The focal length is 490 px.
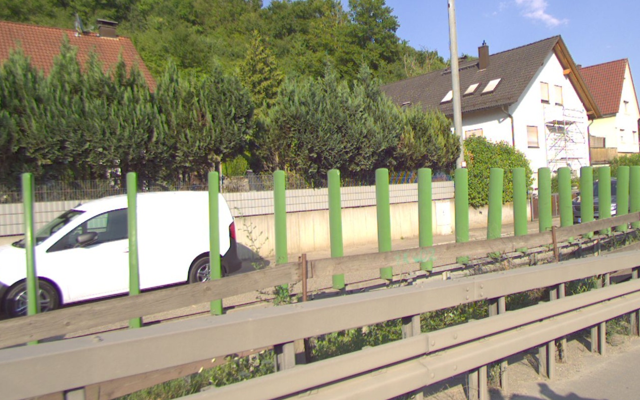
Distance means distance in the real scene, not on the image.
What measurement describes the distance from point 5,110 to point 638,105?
53.0 metres

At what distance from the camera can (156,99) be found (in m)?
11.7

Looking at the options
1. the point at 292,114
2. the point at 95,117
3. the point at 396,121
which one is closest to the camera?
the point at 95,117

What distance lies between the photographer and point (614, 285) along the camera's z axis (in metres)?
7.39

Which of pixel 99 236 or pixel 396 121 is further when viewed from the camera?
pixel 396 121

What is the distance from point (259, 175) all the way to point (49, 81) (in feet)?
18.3

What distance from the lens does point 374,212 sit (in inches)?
613

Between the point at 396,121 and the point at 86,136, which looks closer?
the point at 86,136

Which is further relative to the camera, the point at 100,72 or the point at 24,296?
the point at 100,72

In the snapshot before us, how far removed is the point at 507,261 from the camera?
233 inches

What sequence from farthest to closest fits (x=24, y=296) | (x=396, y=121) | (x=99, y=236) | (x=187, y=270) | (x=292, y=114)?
(x=396, y=121)
(x=292, y=114)
(x=99, y=236)
(x=187, y=270)
(x=24, y=296)

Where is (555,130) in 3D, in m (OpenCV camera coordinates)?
(15.07, -4.24, 30.32)

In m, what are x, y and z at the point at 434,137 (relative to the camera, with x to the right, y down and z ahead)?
(3.88, -2.03, 16.37)

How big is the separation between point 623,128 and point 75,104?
4658cm

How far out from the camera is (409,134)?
15.6 meters

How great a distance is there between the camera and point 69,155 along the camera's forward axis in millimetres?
10417

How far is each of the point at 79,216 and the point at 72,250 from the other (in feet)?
1.75

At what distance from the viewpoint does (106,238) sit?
27.1 feet

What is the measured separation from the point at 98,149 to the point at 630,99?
163ft

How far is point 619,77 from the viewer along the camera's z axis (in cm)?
4346

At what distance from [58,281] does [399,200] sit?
35.4ft

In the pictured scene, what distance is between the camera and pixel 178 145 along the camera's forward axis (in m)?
11.4

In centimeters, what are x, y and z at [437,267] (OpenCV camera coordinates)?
(145, 79, 595)
